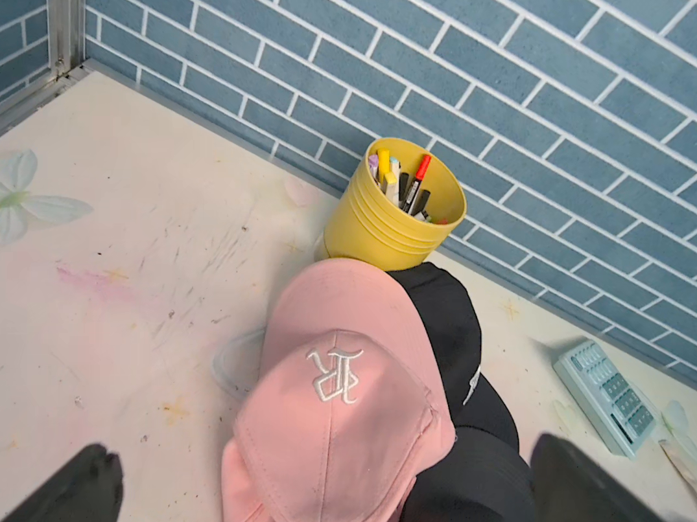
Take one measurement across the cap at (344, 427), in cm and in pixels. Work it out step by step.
Actual size: about 14.4 cm
Opposite edges: (249, 395), (440, 460)
Apparent size = sqrt((440 - 249)^2 + (460 - 395)^2) = 202 px
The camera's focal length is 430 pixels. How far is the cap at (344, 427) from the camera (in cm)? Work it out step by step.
Depth = focal length * actual size / apparent size = 430 * 14.4 / 202 = 30.7 cm
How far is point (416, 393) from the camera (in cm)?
32.1
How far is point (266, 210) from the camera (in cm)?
55.7
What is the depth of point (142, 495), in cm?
32.5
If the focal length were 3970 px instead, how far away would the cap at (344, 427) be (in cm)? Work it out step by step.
Depth = focal length * actual size / apparent size = 3970 * 14.4 / 202 = 283.0 cm
